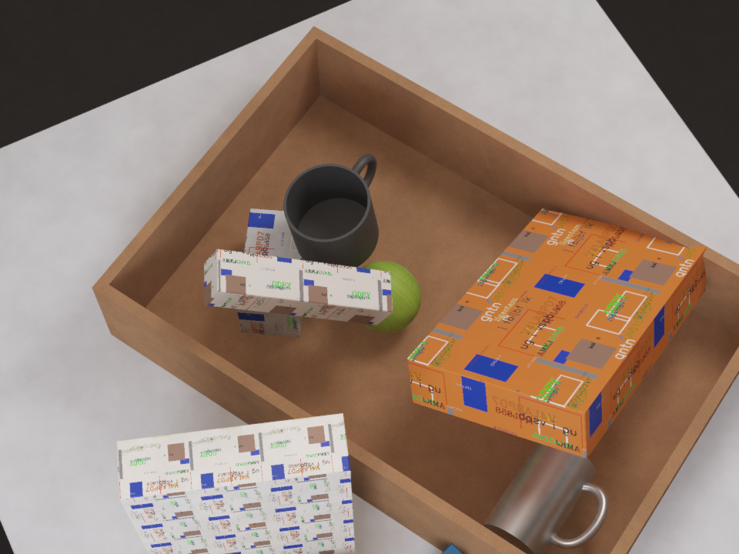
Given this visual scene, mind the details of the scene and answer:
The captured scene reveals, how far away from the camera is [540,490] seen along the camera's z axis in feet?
4.807

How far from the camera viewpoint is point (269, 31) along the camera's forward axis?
2769mm

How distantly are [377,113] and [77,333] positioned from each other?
429 millimetres

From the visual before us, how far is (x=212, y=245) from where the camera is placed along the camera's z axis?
1.667 metres

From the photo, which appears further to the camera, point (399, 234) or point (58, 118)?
point (58, 118)

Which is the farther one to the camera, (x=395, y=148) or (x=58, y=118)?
(x=58, y=118)

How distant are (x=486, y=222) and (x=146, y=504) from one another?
1.945ft

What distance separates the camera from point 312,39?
5.414ft

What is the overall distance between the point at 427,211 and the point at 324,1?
1.213 metres

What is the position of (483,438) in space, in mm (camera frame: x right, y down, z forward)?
(123, 174, 1561)

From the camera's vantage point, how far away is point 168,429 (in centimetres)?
157.1

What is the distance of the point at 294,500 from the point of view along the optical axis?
4.258ft

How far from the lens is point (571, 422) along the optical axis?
135.3 centimetres

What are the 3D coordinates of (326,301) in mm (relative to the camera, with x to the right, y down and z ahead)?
(-44, 25, 1475)

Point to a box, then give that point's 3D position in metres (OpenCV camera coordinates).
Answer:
(296,287), at (-0.073, 0.010, 1.467)

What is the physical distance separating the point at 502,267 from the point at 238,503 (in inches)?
16.44

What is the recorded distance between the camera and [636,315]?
144.7 cm

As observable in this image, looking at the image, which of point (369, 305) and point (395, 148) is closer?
point (369, 305)
